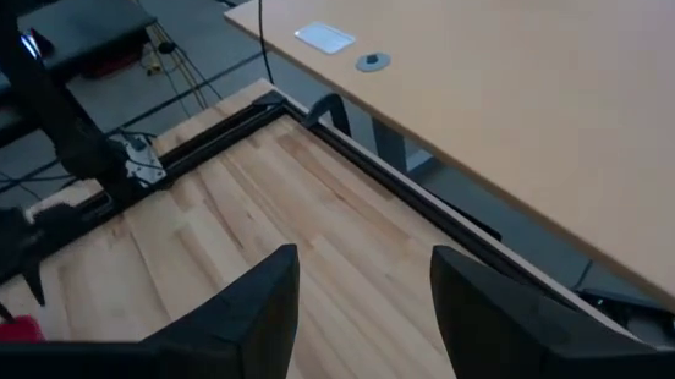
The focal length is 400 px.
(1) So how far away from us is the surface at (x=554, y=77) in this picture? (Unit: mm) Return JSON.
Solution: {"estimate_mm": 730}
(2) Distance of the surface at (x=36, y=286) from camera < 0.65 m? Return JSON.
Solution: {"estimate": true}
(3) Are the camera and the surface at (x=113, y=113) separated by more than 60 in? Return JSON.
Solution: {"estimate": true}
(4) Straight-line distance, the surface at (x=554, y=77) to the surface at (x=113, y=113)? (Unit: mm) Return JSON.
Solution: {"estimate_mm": 3017}
